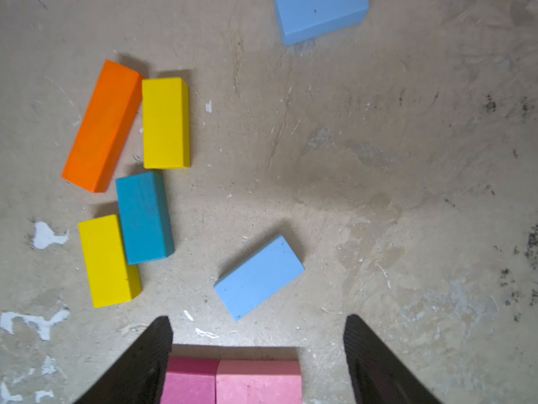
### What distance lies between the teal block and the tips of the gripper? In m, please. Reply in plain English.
Right now, the teal block is 0.116m from the gripper tips.

